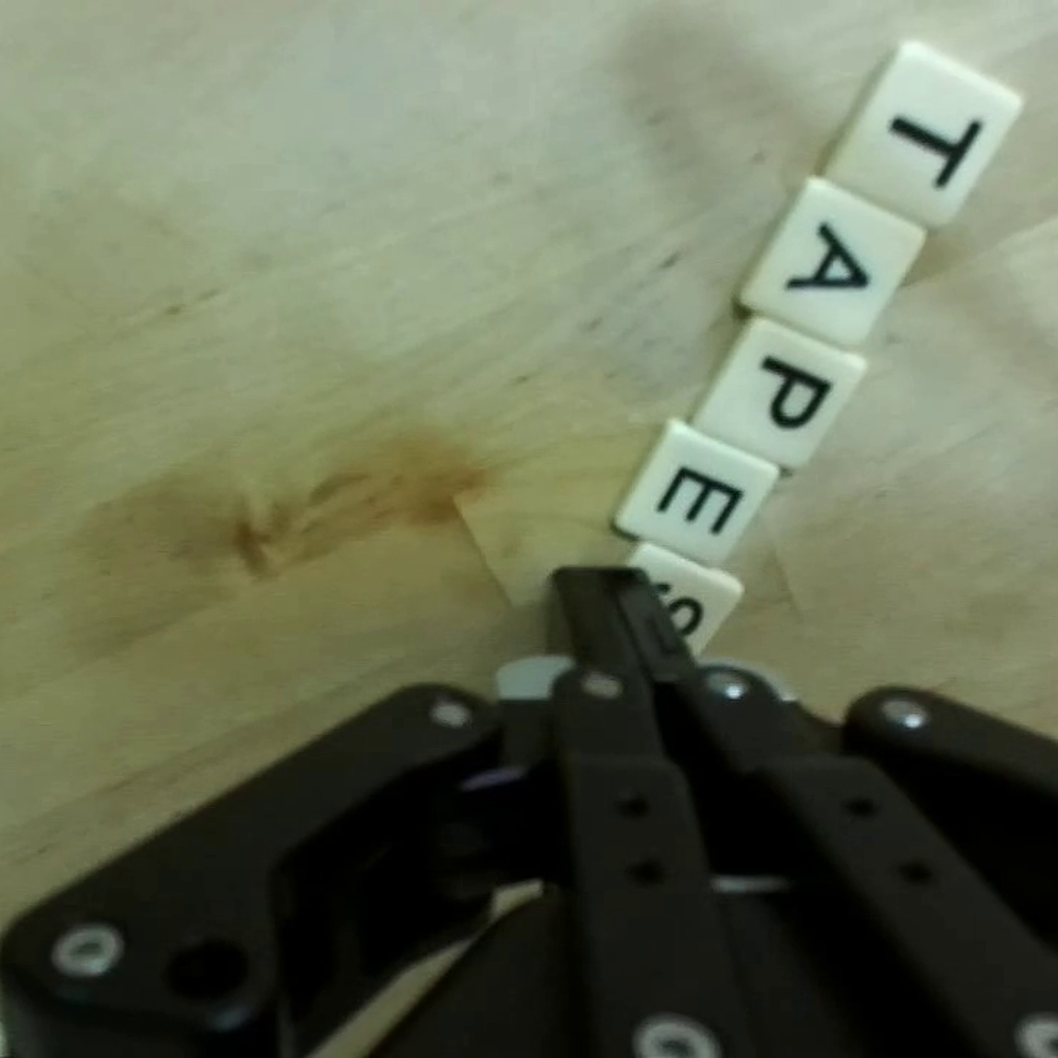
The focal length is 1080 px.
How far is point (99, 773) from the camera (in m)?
0.191
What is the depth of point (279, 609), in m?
0.176
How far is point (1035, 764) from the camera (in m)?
0.110
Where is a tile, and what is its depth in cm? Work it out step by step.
Location: (839, 254)
Opposite edges: (775, 235), (890, 299)
Size in the image = √((890 - 775)² + (299 - 235)²) = 132 px
Physical size ≈ 1.9 cm
Depth = focal length · physical size / size in the image = 1080 · 1.9 / 132 = 15.5 cm
